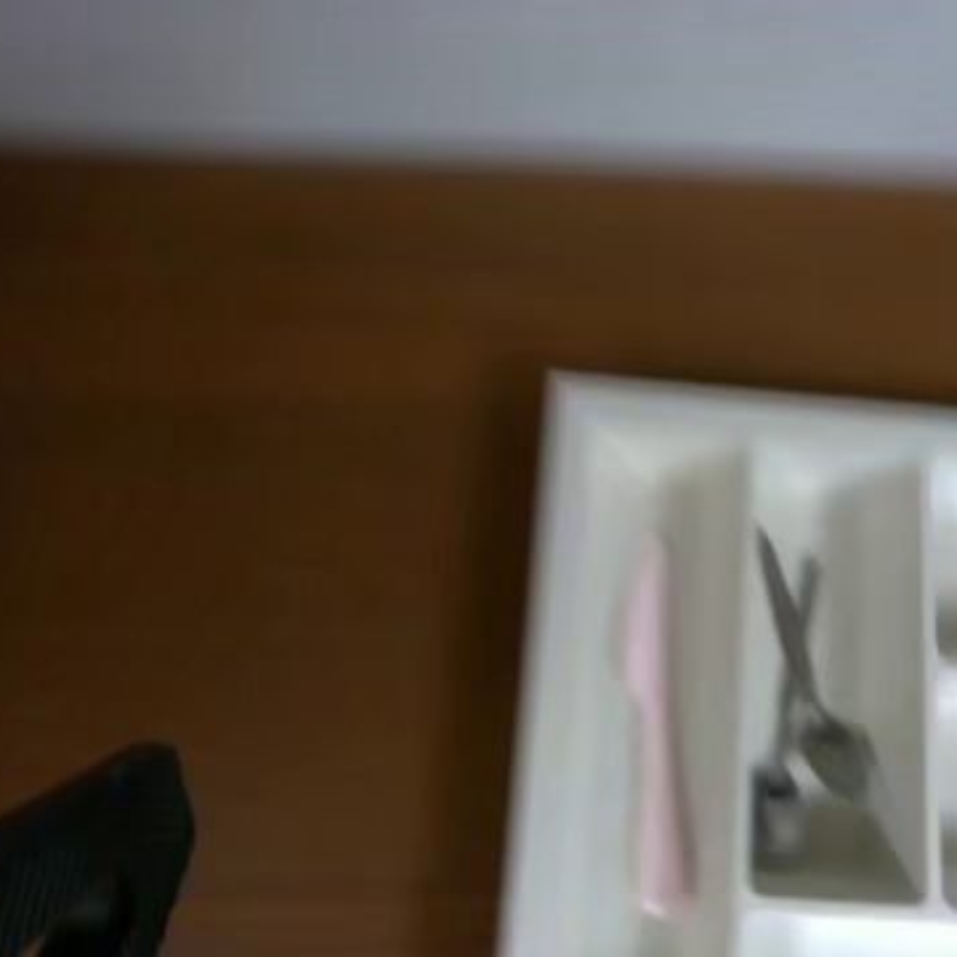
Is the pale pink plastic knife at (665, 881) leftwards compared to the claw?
no

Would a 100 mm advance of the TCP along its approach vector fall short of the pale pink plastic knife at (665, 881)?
yes

